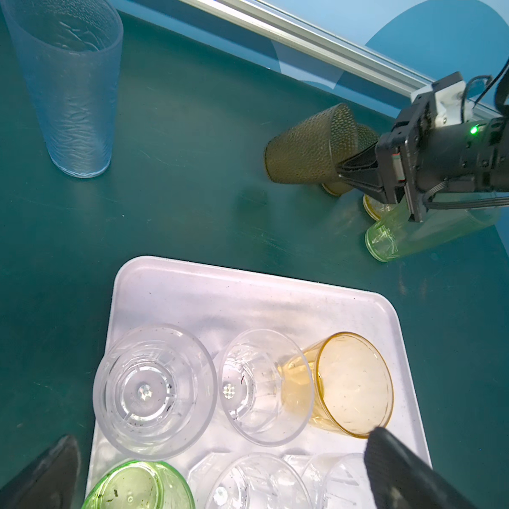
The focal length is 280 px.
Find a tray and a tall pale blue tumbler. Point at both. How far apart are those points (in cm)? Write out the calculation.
Tray: pixel (216, 301), depth ≈ 32.3 cm
Tall pale blue tumbler: pixel (66, 34), depth ≈ 23.8 cm
Difference across the image ≈ 24.8 cm
Depth difference = 32.3 − 23.8 = 8.5 cm
Straight-line distance = √(difference across the image² + depth difference²) = √(24.8² + 8.5²) = 26.2 cm
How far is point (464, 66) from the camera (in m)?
0.556
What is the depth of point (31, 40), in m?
0.194
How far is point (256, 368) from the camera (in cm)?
29.9
